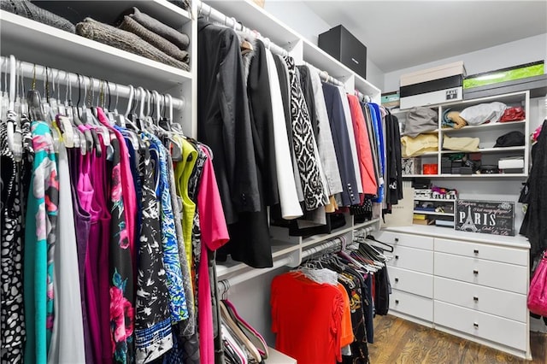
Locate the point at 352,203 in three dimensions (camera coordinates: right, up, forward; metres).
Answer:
(0.36, -0.10, 1.26)

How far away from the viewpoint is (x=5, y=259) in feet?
1.74

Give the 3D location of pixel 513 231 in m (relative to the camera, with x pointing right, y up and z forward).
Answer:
(1.96, -0.40, 2.27)

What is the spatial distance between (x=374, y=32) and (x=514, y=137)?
1.50 m

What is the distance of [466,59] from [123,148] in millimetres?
3350

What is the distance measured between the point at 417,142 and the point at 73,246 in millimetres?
2980

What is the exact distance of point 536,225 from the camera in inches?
81.2

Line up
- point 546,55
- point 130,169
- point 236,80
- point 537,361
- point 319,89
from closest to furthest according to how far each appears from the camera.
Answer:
point 130,169 → point 236,80 → point 319,89 → point 537,361 → point 546,55

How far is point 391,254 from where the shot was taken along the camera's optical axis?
263 cm

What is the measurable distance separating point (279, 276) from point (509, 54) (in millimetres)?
2956

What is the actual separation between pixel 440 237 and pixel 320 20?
205 centimetres

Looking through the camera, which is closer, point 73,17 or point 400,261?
point 73,17

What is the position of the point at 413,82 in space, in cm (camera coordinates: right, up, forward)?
(141, 101, 280)

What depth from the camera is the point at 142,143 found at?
72 centimetres

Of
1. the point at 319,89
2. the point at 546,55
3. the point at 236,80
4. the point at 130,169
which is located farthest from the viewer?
the point at 546,55

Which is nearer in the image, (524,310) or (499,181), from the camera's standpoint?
(524,310)

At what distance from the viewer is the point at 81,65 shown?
852mm

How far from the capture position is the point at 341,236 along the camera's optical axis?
71.7 inches

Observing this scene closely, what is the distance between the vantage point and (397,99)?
2.98 metres

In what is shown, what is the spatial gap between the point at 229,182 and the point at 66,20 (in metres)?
0.61

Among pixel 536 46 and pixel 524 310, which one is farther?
pixel 536 46

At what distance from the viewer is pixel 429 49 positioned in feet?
8.94

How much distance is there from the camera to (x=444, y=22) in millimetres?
2258
